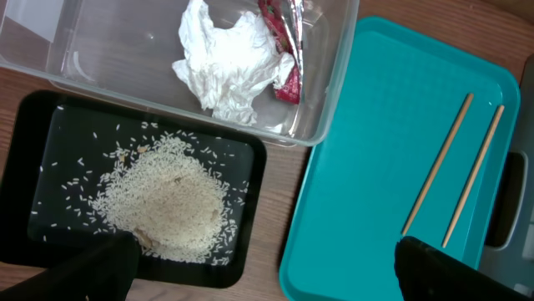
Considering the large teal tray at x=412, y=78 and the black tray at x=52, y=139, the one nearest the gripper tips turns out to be the black tray.
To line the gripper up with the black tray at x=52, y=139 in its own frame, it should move 25.6 cm to the left and 5.6 cm down.
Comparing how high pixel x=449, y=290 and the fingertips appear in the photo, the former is lower.
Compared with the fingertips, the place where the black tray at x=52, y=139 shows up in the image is higher.
